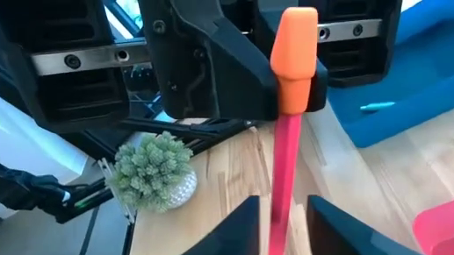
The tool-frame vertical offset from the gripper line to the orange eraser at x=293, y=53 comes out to 5.5 cm up.
